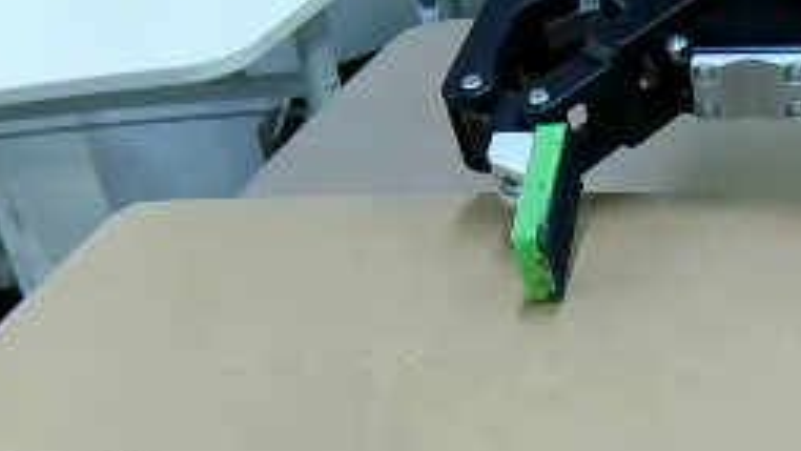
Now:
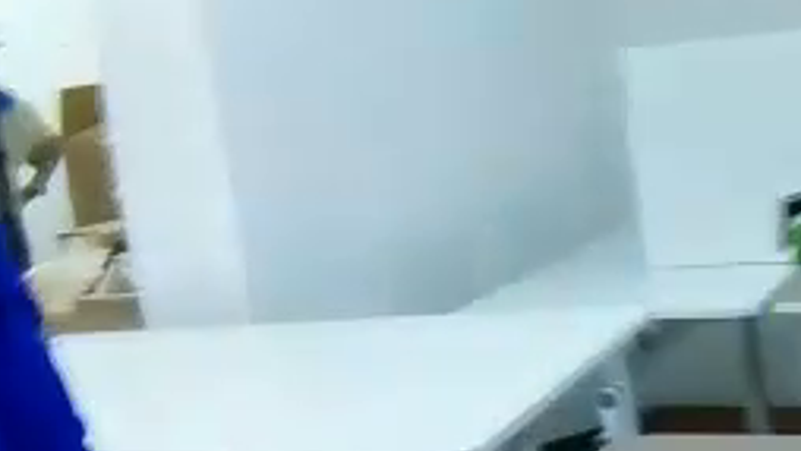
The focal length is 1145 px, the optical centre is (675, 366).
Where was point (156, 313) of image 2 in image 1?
out of view
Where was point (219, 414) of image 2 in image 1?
out of view
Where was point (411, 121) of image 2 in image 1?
out of view
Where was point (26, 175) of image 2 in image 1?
out of view
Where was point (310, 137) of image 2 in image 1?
out of view
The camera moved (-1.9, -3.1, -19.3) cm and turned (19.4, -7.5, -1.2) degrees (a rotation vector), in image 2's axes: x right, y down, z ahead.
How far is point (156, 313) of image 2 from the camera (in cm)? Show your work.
In image 1: out of view, so can't triangulate
Estimated depth: about 194.1 cm
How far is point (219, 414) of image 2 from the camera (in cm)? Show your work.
In image 1: out of view, so can't triangulate
Estimated depth: about 125.5 cm
